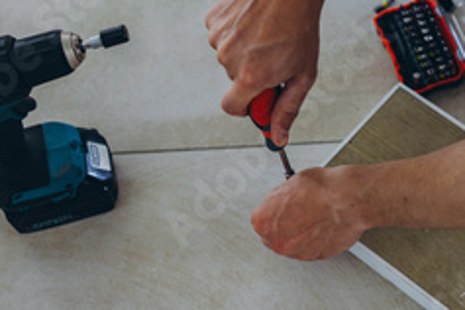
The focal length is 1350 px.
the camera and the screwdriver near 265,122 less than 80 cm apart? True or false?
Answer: False
